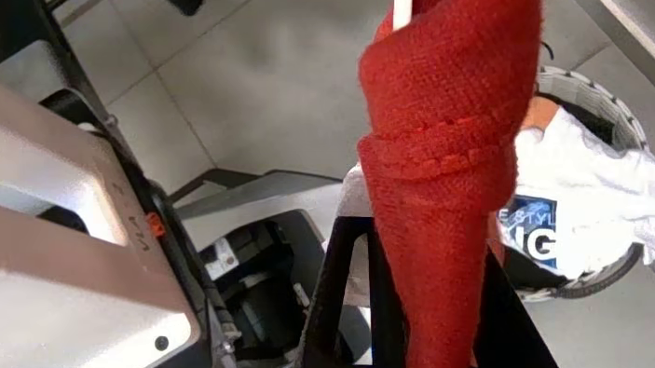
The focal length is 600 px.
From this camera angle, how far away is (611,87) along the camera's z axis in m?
1.236

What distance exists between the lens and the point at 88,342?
392mm

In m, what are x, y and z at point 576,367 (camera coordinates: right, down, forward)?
(0.486, 0.358, 1.150)

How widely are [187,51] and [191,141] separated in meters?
0.238

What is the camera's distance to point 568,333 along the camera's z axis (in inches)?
46.00

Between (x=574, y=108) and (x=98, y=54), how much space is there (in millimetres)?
1232

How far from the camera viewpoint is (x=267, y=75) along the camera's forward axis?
4.808 ft

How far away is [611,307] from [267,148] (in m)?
0.813

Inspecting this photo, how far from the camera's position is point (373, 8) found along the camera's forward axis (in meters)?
1.418

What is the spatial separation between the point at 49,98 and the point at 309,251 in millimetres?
621

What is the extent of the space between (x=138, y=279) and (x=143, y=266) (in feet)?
0.065

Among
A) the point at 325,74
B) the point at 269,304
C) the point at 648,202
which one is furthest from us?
the point at 325,74

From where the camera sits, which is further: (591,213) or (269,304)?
(269,304)

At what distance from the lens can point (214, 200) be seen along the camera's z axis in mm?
1146

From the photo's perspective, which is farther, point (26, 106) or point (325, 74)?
point (325, 74)

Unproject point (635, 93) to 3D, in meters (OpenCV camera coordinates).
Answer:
(0.633, -0.185, 1.219)

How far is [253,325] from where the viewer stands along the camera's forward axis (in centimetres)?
108.5

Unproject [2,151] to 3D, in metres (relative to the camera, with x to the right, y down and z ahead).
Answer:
(-0.192, -0.019, 0.365)

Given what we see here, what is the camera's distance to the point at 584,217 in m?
0.848

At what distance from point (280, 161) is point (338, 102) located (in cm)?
18.9

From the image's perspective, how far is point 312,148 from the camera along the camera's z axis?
139.1 centimetres

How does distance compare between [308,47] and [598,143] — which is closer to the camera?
[598,143]

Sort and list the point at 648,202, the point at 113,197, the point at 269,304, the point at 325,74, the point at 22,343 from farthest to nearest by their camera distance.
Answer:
1. the point at 325,74
2. the point at 269,304
3. the point at 648,202
4. the point at 113,197
5. the point at 22,343
